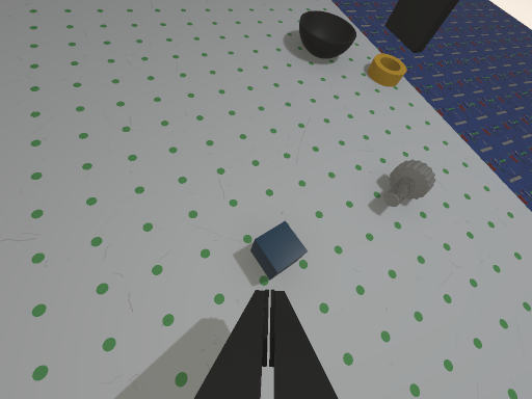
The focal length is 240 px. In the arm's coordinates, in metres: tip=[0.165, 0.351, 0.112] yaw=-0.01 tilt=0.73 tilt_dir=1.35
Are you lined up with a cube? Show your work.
Cube: pixel (277, 249)
Going straight down, the gripper lands at: (256, 309)
Gap right in the image ≈ 0.010 m
Gap up in the image ≈ 0.038 m
Image right, in the arm's axes = (cos(yaw), sin(yaw)) = (cos(-0.01), sin(-0.01)) = (1.000, -0.010)
Image up, in the arm's axes = (-sin(yaw), cos(yaw)) = (0.010, 1.000)
Move = gap right × image right + gap up × image up = 0.010 × (1.000, -0.010) + 0.038 × (0.010, 1.000) = (0.010, 0.038) m
New position = tip + move = (0.165, 0.351) + (0.010, 0.038) = (0.175, 0.389) m
Distance to move = √(0.010² + 0.038²) = 0.039 m
Lined up (within 0.02 m)? 0.039 ≥ 0.02, so no
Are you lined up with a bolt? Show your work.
Bolt: pixel (409, 181)
Going straight down, the gripper lands at: (256, 309)
Gap right in the image ≈ 0.142 m
Gap up in the image ≈ 0.119 m
Image right, in the arm's axes = (cos(yaw), sin(yaw)) = (cos(-0.01), sin(-0.01)) = (1.000, -0.010)
Image up, in the arm's axes = (-sin(yaw), cos(yaw)) = (0.010, 1.000)
Move = gap right × image right + gap up × image up = 0.142 × (1.000, -0.010) + 0.119 × (0.010, 1.000) = (0.143, 0.118) m
New position = tip + move = (0.165, 0.351) + (0.143, 0.118) = (0.308, 0.469) m
Distance to move = √(0.143² + 0.118²) = 0.185 m
Lined up (within 0.02 m)? 0.185 ≥ 0.02, so no
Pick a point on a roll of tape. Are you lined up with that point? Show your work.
Roll of tape: pixel (384, 74)
Going straight down, the gripper lands at: (256, 309)
Gap right in the image ≈ 0.167 m
Gap up in the image ≈ 0.314 m
Image right, in the arm's axes = (cos(yaw), sin(yaw)) = (cos(-0.01), sin(-0.01)) = (1.000, -0.010)
Image up, in the arm's axes = (-sin(yaw), cos(yaw)) = (0.010, 1.000)
Move = gap right × image right + gap up × image up = 0.167 × (1.000, -0.010) + 0.314 × (0.010, 1.000) = (0.170, 0.312) m
New position = tip + move = (0.165, 0.351) + (0.170, 0.312) = (0.335, 0.663) m
Distance to move = √(0.170² + 0.312²) = 0.355 m
Lined up (within 0.02 m)? 0.355 ≥ 0.02, so no
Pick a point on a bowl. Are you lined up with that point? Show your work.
Bowl: pixel (325, 30)
Going straight down, the gripper lands at: (256, 309)
Gap right in the image ≈ 0.086 m
Gap up in the image ≈ 0.400 m
Image right, in the arm's axes = (cos(yaw), sin(yaw)) = (cos(-0.01), sin(-0.01)) = (1.000, -0.010)
Image up, in the arm's axes = (-sin(yaw), cos(yaw)) = (0.010, 1.000)
Move = gap right × image right + gap up × image up = 0.086 × (1.000, -0.010) + 0.400 × (0.010, 1.000) = (0.090, 0.399) m
New position = tip + move = (0.165, 0.351) + (0.090, 0.399) = (0.255, 0.750) m
Distance to move = √(0.090² + 0.399²) = 0.409 m
Lined up (within 0.02 m)? 0.409 ≥ 0.02, so no
